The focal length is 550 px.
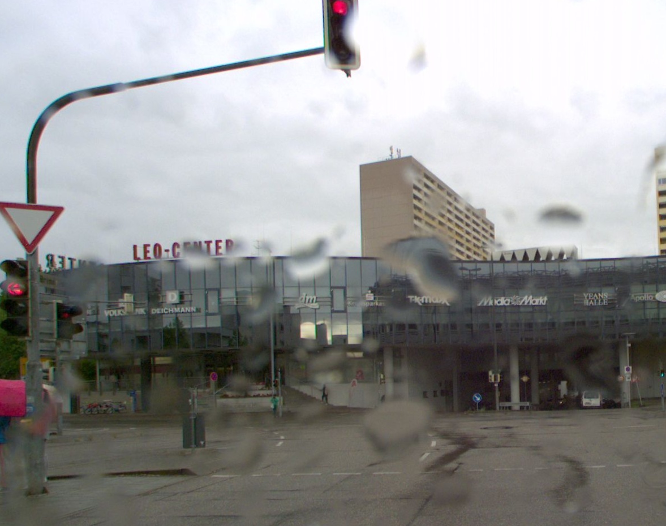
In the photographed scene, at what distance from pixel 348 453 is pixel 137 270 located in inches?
224

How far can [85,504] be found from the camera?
7946 millimetres

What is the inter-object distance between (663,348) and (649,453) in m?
45.7

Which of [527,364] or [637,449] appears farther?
[527,364]

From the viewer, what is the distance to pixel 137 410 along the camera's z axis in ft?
170

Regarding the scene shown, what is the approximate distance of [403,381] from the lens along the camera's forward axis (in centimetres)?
4910

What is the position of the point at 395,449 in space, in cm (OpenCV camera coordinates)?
(141, 429, 1264)

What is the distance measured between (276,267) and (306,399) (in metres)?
11.2

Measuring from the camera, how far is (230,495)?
7868mm

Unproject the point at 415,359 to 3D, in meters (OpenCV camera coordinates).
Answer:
(7.50, 8.65, 50.70)

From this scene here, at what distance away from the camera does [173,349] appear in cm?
4726

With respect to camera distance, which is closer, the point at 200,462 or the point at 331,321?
the point at 200,462

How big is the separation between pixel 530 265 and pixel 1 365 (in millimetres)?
51175

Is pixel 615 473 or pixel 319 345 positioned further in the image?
pixel 319 345

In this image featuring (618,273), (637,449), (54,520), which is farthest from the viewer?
(618,273)

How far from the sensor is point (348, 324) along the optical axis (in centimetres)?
4492

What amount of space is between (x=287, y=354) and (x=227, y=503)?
43018mm

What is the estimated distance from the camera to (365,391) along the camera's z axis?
48.8 metres

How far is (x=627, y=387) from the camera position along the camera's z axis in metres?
43.6

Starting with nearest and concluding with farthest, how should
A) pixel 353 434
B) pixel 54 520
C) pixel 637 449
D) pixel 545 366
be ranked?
pixel 54 520, pixel 637 449, pixel 353 434, pixel 545 366

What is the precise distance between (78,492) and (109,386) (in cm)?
4796

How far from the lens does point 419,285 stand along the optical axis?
45.6 m

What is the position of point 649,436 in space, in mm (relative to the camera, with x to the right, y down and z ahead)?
(7989, 4204, 12150)
